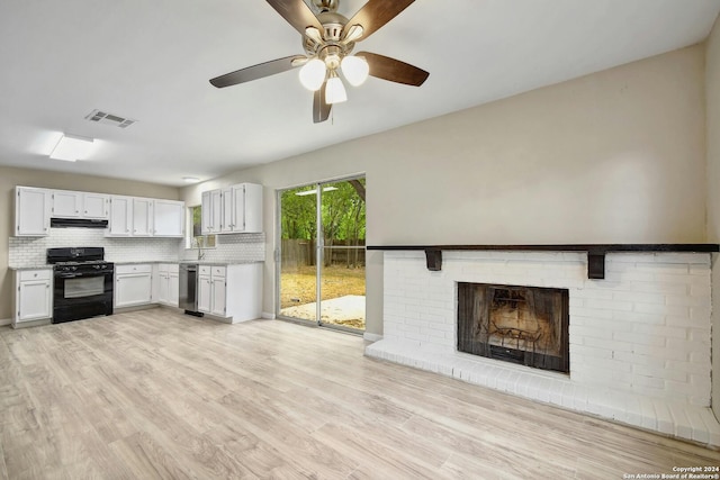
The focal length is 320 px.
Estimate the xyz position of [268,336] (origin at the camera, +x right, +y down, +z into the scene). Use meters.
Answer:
(-1.24, 1.31, 4.32)

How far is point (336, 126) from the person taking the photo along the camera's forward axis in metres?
3.84

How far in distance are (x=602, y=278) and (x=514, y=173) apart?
115 centimetres

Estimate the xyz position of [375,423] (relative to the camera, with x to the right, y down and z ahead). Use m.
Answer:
(0.10, 1.26, 2.19)

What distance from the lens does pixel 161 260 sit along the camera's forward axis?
23.6 feet

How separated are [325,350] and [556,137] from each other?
3176 mm

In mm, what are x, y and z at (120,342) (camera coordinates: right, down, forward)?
(-3068, 1314, 4113)

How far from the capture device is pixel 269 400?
8.29 ft

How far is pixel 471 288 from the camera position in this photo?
3.21 meters

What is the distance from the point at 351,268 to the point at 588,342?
9.20 feet

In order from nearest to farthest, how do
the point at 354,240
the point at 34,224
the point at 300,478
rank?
the point at 300,478 < the point at 354,240 < the point at 34,224

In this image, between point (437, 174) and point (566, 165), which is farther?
point (437, 174)

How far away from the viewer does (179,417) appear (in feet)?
7.50

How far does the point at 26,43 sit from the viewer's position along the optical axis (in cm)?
218

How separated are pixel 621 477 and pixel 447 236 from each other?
2.21 metres

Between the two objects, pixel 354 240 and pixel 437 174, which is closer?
pixel 437 174

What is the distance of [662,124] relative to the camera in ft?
7.86

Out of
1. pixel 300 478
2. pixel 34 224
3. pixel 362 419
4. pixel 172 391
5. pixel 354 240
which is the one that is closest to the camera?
pixel 300 478

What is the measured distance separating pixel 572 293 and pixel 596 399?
76cm

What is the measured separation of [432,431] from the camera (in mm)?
2098

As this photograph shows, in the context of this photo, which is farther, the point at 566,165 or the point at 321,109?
the point at 566,165

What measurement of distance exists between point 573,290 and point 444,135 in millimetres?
1955

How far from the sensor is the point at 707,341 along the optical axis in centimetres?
212
